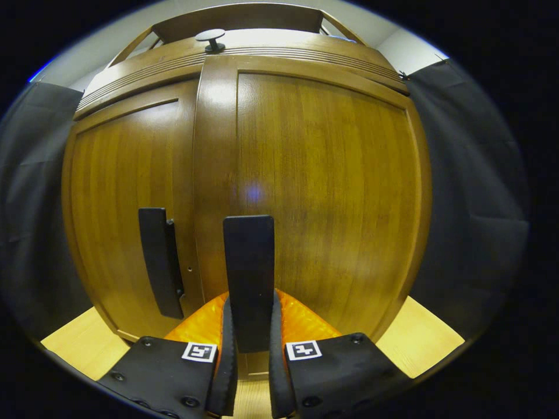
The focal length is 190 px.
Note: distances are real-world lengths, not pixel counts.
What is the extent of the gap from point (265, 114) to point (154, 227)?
6.29 inches

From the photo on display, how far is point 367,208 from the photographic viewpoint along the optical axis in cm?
19.7

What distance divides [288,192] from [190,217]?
4.26 inches

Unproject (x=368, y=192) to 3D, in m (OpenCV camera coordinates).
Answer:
(0.103, -0.022, 0.196)

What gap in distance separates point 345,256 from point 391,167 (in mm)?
133

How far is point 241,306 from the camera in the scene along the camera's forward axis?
0.375ft

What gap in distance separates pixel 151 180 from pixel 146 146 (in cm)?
5.1

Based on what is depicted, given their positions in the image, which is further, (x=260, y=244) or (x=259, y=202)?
(x=259, y=202)

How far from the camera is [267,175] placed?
0.170 m

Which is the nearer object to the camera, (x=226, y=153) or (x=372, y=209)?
(x=226, y=153)

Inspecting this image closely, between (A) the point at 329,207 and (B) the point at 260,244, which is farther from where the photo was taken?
(A) the point at 329,207

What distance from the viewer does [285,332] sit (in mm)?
78

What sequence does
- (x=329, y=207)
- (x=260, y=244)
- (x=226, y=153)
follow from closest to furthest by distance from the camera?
(x=260, y=244)
(x=226, y=153)
(x=329, y=207)

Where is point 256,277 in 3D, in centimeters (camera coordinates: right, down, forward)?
(-1.5, 5.3, 11.9)

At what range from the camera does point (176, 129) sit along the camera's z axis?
171mm

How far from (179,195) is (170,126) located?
9.6 cm

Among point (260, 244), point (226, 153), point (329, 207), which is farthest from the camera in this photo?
point (329, 207)

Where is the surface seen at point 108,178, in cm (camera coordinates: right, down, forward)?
(-22.3, -4.9, 16.5)

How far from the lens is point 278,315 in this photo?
0.318ft

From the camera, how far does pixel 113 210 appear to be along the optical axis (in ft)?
0.560

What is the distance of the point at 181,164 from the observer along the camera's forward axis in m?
0.176

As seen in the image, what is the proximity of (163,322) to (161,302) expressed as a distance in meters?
0.107

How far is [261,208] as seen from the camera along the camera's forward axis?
17.0cm
